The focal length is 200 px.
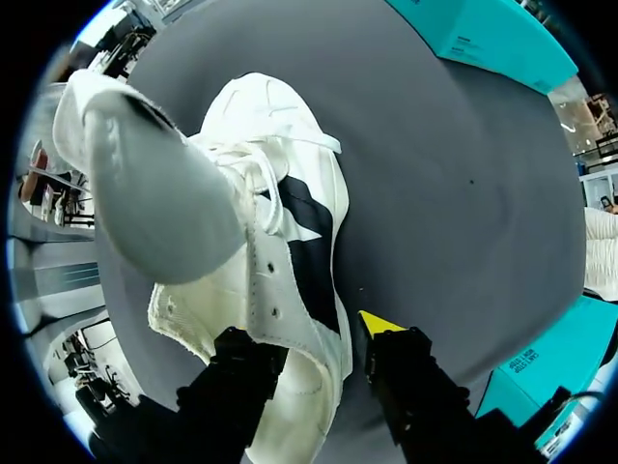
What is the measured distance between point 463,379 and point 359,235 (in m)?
0.219

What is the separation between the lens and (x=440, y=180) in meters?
0.157

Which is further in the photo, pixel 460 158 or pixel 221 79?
pixel 221 79

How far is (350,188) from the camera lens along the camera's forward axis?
164 millimetres

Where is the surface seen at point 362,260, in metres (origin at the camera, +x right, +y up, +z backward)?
(0.032, -0.018, -0.164)

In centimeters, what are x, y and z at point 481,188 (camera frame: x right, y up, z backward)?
(15.5, 4.8, -15.2)

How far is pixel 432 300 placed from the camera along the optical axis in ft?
0.522

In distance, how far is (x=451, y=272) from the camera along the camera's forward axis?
15.7 centimetres

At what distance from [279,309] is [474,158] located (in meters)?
0.216

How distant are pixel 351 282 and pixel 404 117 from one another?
16.1 centimetres

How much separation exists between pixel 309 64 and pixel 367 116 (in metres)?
0.099

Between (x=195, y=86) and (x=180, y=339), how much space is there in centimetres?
30.2

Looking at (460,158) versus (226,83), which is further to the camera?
(226,83)

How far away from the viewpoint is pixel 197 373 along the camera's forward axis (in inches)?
7.30

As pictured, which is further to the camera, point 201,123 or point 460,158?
point 201,123

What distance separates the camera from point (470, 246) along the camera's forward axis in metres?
0.155

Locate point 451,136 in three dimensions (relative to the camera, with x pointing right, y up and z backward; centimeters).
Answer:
(12.6, 10.0, -15.4)

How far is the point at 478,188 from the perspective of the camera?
15.3 centimetres

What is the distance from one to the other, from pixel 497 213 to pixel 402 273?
0.125 m

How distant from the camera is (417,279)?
0.527ft

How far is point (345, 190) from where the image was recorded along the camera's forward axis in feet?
0.517
